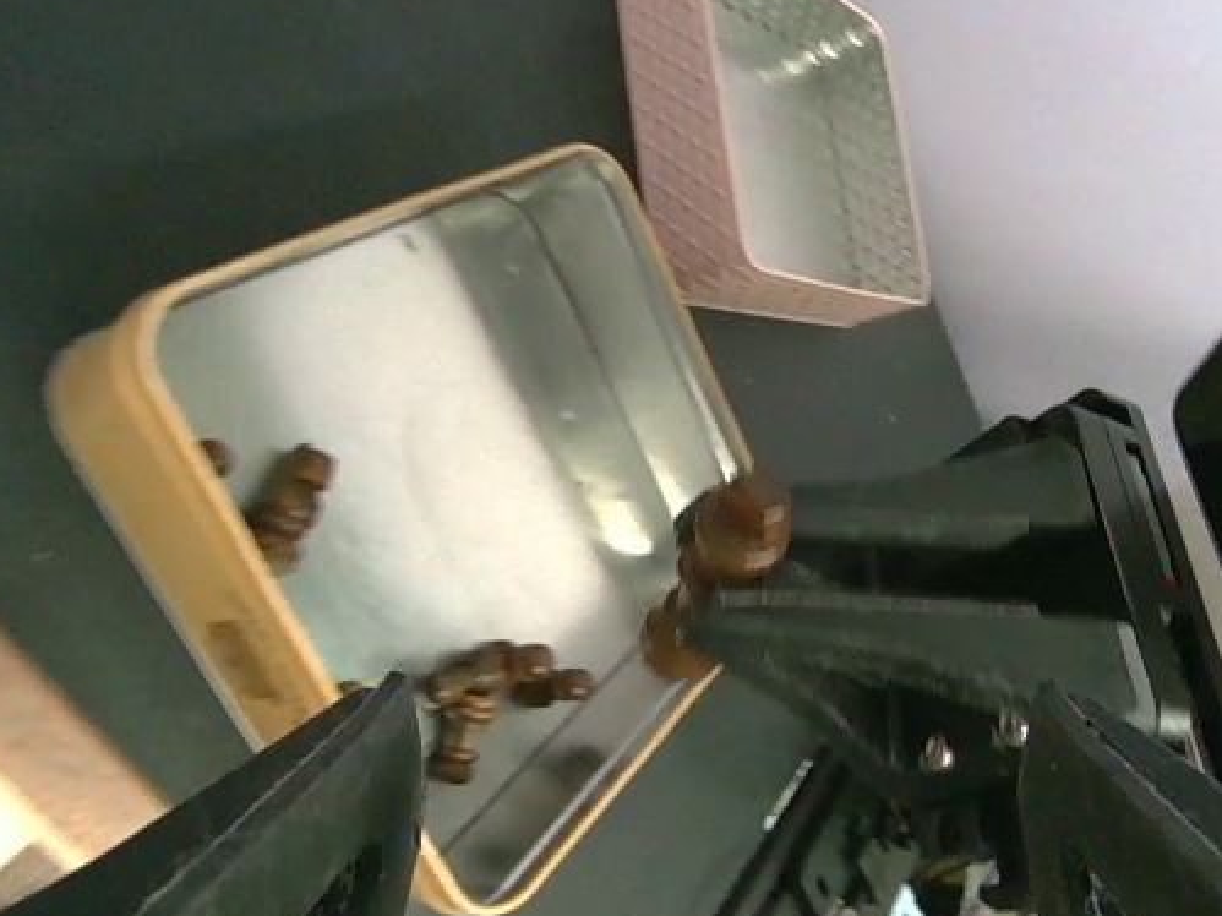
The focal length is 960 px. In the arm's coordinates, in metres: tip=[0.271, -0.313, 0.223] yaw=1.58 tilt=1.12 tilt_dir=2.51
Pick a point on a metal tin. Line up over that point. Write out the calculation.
Metal tin: at (483, 341)
Going straight down, the gripper lands at: (66, 749)
Offset right in the image: about 0.110 m
Offset up in the image: about 0.143 m
Image right, in the arm's axes = (cos(yaw), sin(yaw)) = (cos(1.58), sin(1.58)) = (-0.009, 1.000)
Image up, in the arm's axes = (-sin(yaw), cos(yaw)) = (-1.000, -0.009)
Move = offset right * image right + offset up * image up = 0.110 * (-0.009, 1.000) + 0.143 * (-1.000, -0.009) = (-0.144, 0.109) m
New position = tip + move = (0.271, -0.313) + (-0.144, 0.109) = (0.127, -0.204) m
Distance to move = sqrt((-0.144)^2 + 0.109^2) = 0.181 m
Lined up already (within 0.02 m)? 0.181 >= 0.02, so no
